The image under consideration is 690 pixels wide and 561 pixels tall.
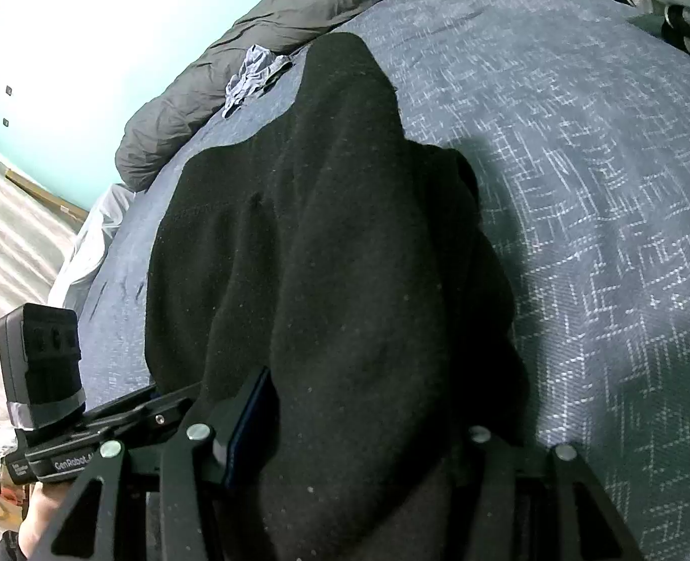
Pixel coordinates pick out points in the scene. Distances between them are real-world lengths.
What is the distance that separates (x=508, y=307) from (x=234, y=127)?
2.031 feet

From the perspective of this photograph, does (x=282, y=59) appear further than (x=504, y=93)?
Yes

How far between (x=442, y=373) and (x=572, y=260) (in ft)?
0.264

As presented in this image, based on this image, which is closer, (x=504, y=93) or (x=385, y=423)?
(x=385, y=423)

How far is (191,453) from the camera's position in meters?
0.064

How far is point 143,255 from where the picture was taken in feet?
1.669

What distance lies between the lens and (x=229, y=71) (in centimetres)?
65.2

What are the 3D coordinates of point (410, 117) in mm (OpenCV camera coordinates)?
(49, -122, 203)

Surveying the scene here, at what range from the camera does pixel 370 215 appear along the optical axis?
77mm

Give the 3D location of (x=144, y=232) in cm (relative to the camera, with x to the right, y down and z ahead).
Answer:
(-49.9, -12.6, 64.5)

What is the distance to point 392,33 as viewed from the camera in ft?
1.106

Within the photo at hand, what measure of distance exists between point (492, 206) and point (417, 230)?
0.081m

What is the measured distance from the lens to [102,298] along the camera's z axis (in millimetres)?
678

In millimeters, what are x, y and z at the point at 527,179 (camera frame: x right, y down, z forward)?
(88, -49, 125)

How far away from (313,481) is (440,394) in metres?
0.036

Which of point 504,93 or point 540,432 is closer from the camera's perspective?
point 540,432

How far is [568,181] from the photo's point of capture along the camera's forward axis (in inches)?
4.35

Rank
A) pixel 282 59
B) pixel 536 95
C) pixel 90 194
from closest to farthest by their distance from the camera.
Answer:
pixel 536 95
pixel 282 59
pixel 90 194

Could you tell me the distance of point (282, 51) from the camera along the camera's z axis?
604mm

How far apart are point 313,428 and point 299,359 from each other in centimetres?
1.9

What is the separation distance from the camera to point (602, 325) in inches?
3.15

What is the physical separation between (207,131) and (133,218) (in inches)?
19.21

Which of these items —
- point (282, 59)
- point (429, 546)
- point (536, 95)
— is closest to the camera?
point (429, 546)
